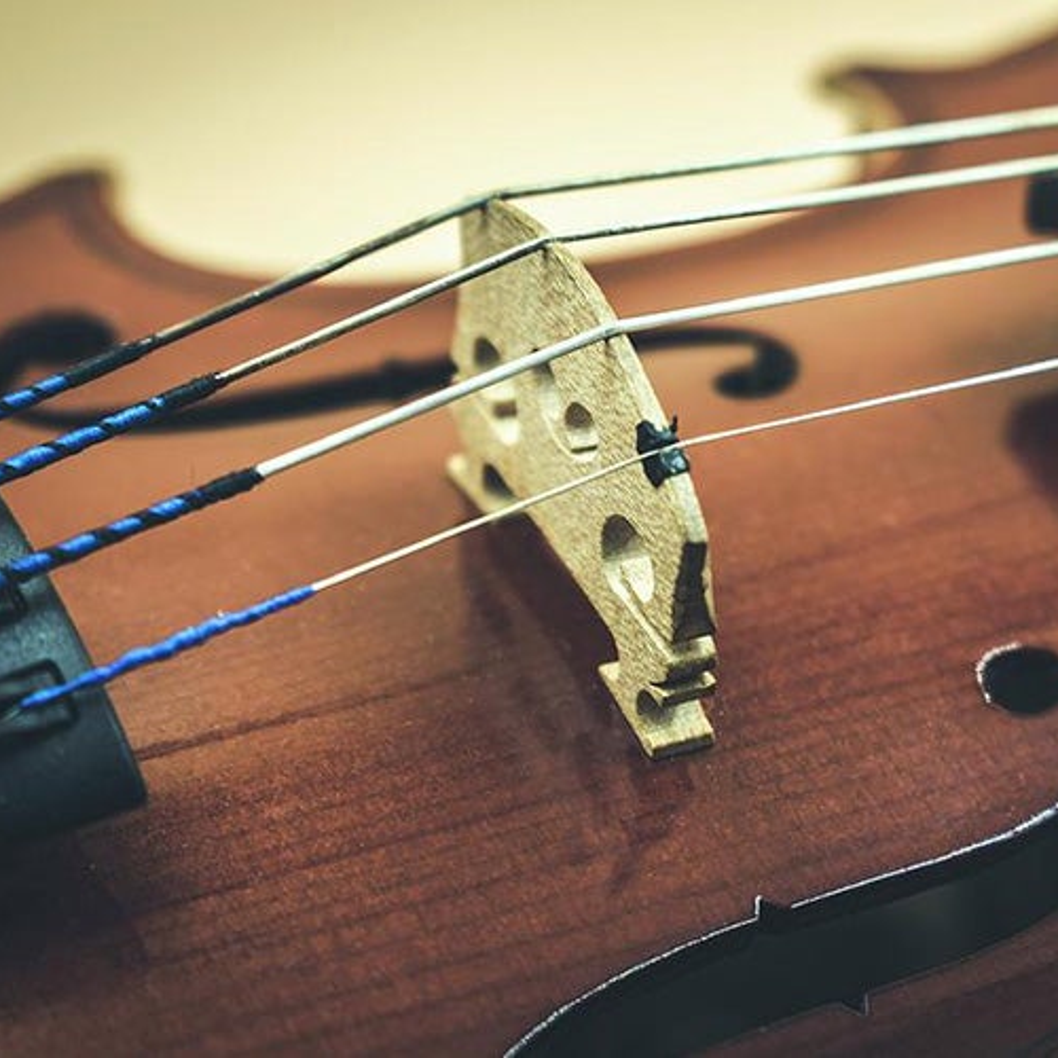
Q1. From end to end, how long is the violin bridge?
a: 0.7 inches
b: 1.7 inches
c: 1.1 inches
d: 2.6 inches
A1. b

Q2. the depth at the string winding at column 113, row 534?
a: 7.0 inches
b: 2.3 inches
c: 4.0 inches
d: 12.2 inches
A2. a

Q3. how far the blue string winding at column 60, row 447 from the violin bridge at column 568, row 445
a: 0.9 inches
b: 0.5 inches
c: 1.5 inches
d: 0.3 inches
A3. c

